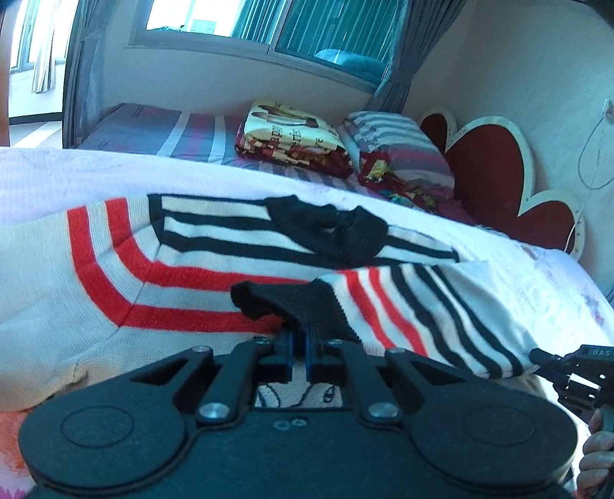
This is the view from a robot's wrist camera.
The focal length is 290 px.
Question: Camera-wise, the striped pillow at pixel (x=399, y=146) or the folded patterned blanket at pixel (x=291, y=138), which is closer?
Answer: The folded patterned blanket.

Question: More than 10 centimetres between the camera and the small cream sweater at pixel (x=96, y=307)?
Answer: Yes.

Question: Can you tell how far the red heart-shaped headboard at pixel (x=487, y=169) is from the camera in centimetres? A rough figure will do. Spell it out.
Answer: One hundred twenty-seven centimetres.

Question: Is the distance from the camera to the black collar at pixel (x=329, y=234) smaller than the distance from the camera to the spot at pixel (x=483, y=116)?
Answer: Yes.

